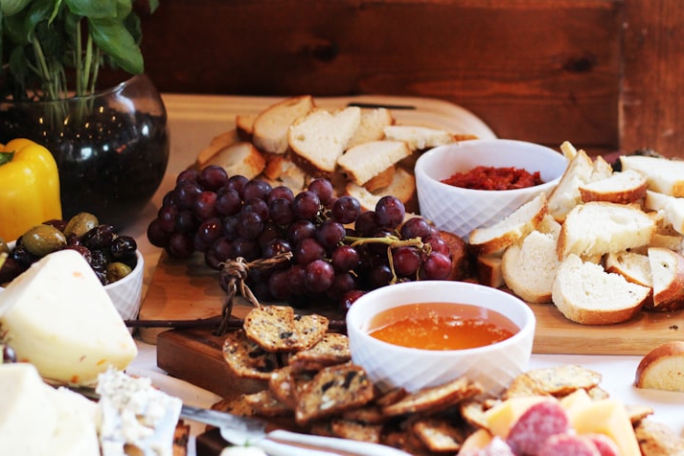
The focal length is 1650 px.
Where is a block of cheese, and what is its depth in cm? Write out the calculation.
Location: (64, 321)
Edge pixels: (19, 275), (117, 369)
Size in the image = √((117 - 19)² + (369 - 275)²) = 136 px
Physical size ≈ 8.7 cm
Depth = focal length × physical size / size in the image = 1650 × 8.7 / 136 = 105.6 cm
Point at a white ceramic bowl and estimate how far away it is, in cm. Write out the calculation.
Location: (439, 361)
Edge pixels: (349, 336), (531, 342)
Size in the image = √((531 - 349)² + (342 - 336)²) = 182 px
Physical size ≈ 11.6 cm
Depth = focal length × physical size / size in the image = 1650 × 11.6 / 182 = 105.2 cm
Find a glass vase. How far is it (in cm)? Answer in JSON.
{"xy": [97, 146], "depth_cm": 135.2}
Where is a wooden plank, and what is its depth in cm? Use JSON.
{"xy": [547, 335], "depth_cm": 119.7}
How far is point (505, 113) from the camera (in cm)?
172.6
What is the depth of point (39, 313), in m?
1.044
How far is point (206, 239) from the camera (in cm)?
126.7
